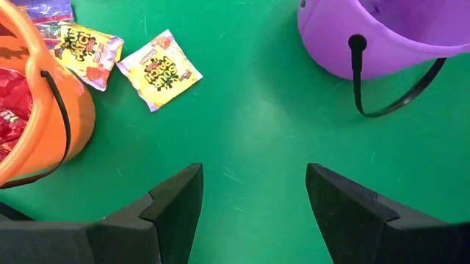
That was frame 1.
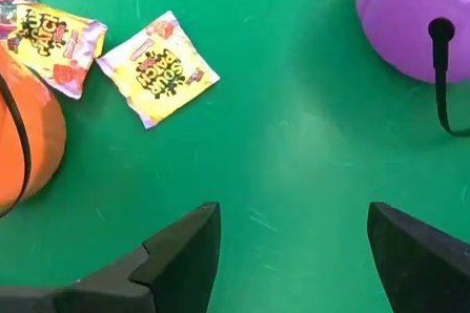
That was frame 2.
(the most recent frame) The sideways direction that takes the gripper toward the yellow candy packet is left.
